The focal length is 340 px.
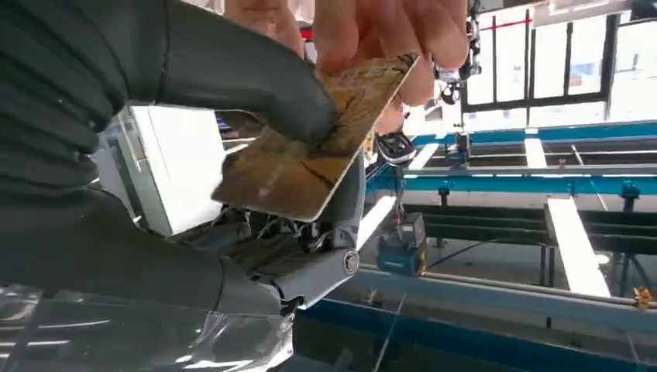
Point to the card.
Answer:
(310, 148)

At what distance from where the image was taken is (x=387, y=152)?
210.8cm
